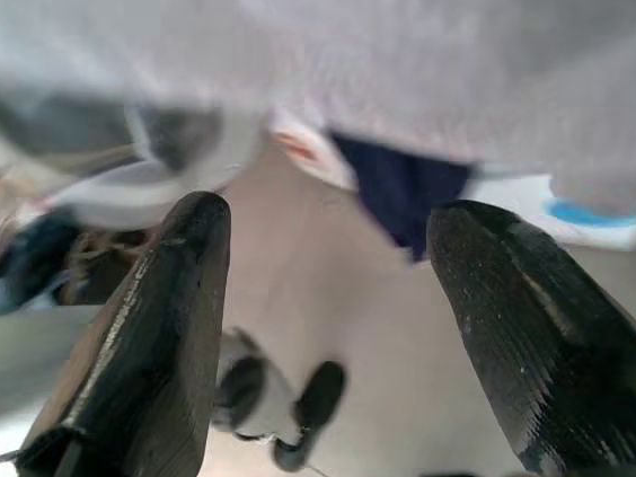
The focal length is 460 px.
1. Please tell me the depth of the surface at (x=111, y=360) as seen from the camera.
about 0.057 m
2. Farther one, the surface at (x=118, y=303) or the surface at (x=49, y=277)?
the surface at (x=49, y=277)
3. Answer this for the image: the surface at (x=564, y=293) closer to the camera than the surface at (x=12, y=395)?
yes
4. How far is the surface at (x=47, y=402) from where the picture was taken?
about 0.058 m
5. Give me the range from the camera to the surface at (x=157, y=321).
about 0.061 m
